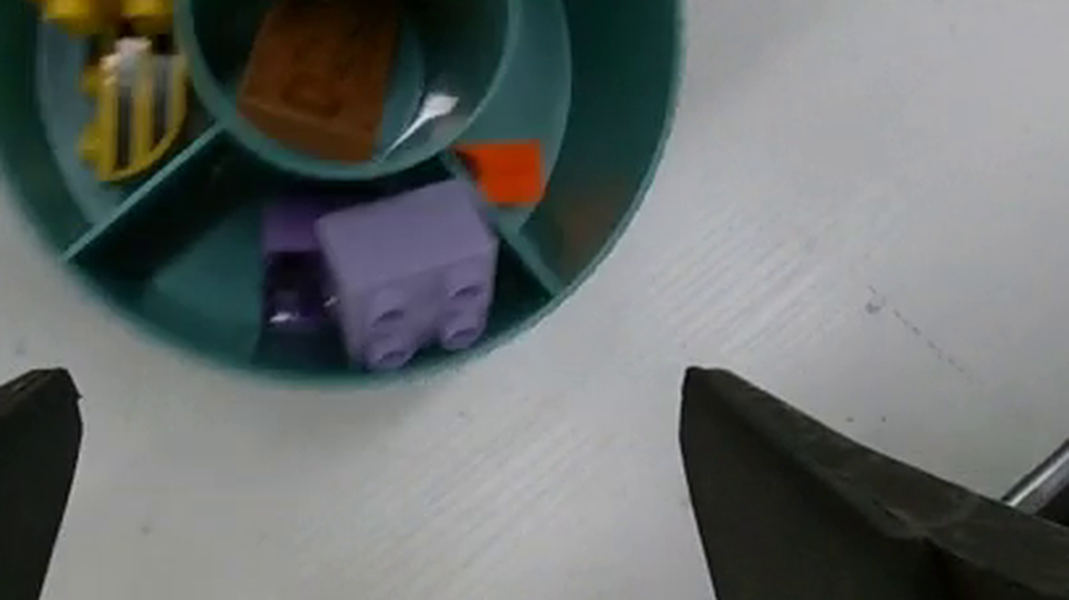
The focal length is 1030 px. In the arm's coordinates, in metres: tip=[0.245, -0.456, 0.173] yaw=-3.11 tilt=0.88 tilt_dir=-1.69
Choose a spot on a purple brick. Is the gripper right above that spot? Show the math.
Purple brick: at (412, 258)
Spot straight below the gripper: (325, 345)
Error right in the image ≈ 0.015 m
Error up in the image ≈ 0.020 m
Image right, in the arm's axes = (cos(yaw), sin(yaw)) = (cos(-3.11), sin(-3.11)) = (-1.000, -0.032)
Image up, in the arm's axes = (-sin(yaw), cos(yaw)) = (0.032, -1.000)
Move = error right × image right + error up × image up = 0.015 × (-1.000, -0.032) + 0.020 × (0.032, -1.000) = (-0.014, -0.020) m
Goal = tip + move = (0.245, -0.456) + (-0.014, -0.020) = (0.231, -0.476) m
Distance to move = √((-0.014)² + (-0.020)²) = 0.024 m
Lined up (within 0.02 m)? 0.024 ≥ 0.02, so no
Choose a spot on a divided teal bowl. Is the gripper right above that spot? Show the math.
Divided teal bowl: at (593, 66)
Spot straight below the gripper: (325, 345)
Error right in the image ≈ 0.074 m
Error up in the image ≈ 0.069 m
Image right, in the arm's axes = (cos(yaw), sin(yaw)) = (cos(-3.11), sin(-3.11)) = (-1.000, -0.032)
Image up, in the arm's axes = (-sin(yaw), cos(yaw)) = (0.032, -1.000)
Move = error right × image right + error up × image up = 0.074 × (-1.000, -0.032) + 0.069 × (0.032, -1.000) = (-0.072, -0.071) m
Goal = tip + move = (0.245, -0.456) + (-0.072, -0.071) = (0.173, -0.527) m
Distance to move = √((-0.072)² + (-0.071)²) = 0.101 m
Lined up (within 0.02 m)? 0.101 ≥ 0.02, so no
